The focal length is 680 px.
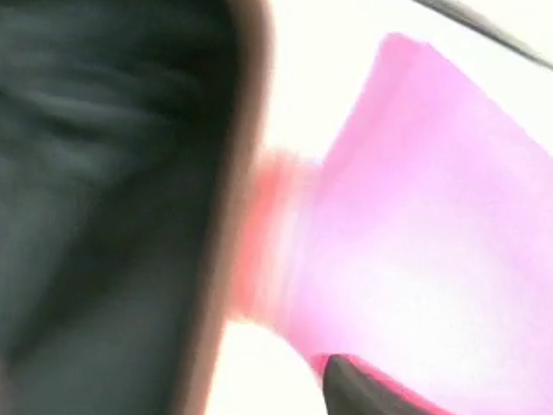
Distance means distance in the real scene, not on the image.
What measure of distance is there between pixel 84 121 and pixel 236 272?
5.36 inches

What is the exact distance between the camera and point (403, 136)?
523mm

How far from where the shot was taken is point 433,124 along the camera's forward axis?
1.785ft

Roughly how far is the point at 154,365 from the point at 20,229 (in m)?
0.105

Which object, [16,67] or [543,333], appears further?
[543,333]

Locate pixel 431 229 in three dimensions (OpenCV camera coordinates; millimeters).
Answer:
(108, 17, 502)

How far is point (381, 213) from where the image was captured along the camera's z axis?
483 mm

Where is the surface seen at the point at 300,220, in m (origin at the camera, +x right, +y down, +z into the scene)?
(0.015, 0.009, 0.446)

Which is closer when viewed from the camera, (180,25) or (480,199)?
(180,25)

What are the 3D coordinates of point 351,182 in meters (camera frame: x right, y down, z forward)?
(0.049, -0.016, 0.480)

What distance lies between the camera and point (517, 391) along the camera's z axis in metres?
0.483

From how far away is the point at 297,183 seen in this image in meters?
0.455

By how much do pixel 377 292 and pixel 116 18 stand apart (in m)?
0.234

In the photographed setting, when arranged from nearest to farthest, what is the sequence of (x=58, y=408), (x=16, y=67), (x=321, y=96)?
(x=58, y=408)
(x=16, y=67)
(x=321, y=96)

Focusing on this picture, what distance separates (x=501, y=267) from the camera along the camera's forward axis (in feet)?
1.713

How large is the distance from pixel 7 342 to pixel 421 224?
0.997ft

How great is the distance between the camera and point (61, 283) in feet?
1.040

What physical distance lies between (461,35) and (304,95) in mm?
194

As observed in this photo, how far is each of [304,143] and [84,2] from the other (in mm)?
174

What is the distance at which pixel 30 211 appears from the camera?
1.089 feet

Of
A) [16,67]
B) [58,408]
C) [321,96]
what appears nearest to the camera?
[58,408]

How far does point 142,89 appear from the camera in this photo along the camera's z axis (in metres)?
0.367

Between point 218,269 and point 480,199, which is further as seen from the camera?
point 480,199
